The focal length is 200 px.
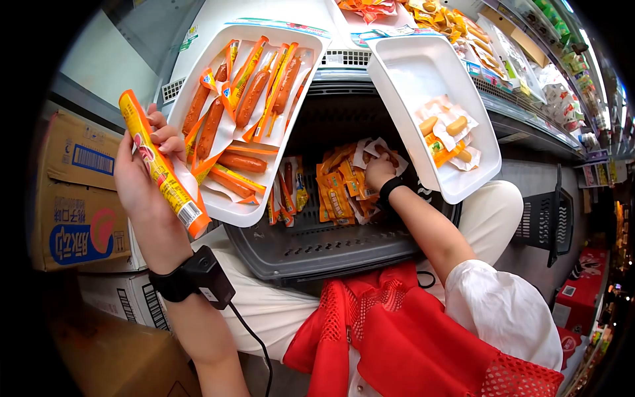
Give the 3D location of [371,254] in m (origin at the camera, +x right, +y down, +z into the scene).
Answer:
(0.066, 0.078, 0.372)

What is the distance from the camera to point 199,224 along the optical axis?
12.4cm

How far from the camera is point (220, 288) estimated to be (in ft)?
0.52

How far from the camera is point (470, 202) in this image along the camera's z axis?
0.38 m

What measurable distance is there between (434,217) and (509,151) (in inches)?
53.39

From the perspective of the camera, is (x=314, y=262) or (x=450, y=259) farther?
(x=314, y=262)

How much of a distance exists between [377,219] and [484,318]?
0.55 meters

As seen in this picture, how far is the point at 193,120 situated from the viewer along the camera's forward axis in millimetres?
244

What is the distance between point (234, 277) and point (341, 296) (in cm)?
19.4

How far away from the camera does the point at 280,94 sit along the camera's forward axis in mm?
271

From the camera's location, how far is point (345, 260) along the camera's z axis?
36.4 cm

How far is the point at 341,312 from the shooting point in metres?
0.30

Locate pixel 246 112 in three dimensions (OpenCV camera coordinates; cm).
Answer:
(-14.1, -15.8, 27.2)

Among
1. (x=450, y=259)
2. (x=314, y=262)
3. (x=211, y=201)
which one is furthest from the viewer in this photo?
(x=314, y=262)

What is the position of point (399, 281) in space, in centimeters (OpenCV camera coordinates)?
(12.0, 13.1, 36.1)

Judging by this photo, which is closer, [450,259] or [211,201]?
[450,259]

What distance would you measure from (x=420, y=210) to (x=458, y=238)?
87 mm

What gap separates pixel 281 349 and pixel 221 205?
27.3cm

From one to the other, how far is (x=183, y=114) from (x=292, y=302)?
38.8 cm

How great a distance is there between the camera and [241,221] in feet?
0.85

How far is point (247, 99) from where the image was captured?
0.27 meters

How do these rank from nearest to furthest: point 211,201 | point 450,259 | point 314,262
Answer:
point 450,259 < point 211,201 < point 314,262
